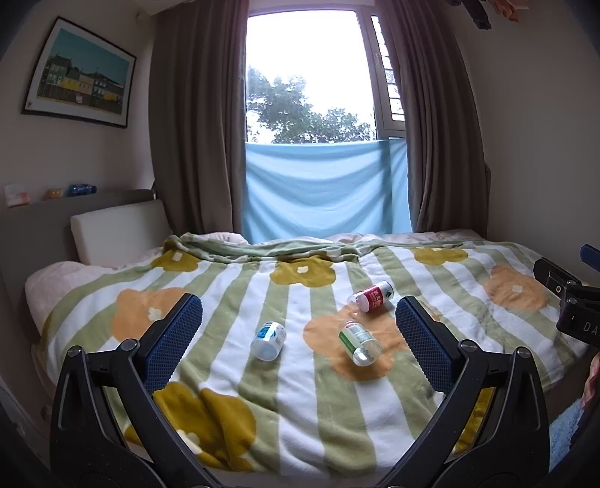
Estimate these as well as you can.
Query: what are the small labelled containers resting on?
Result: They're on a bed with a green and white striped, flowered cover.
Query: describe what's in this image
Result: A black two-jaw gripper faces a bed with three small labelled containers lying on a striped, flowered cover, with a curtained window behind.
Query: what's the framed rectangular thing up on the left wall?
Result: It's a framed picture of colourful buildings under a teal sky.
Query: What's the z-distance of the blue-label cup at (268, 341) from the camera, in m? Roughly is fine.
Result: 0.44 meters
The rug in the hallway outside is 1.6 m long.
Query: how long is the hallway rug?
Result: 1.6 m
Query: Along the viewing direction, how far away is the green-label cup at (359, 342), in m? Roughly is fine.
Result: 0.40 meters
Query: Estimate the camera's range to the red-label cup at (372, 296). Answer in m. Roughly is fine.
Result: 0.59 meters
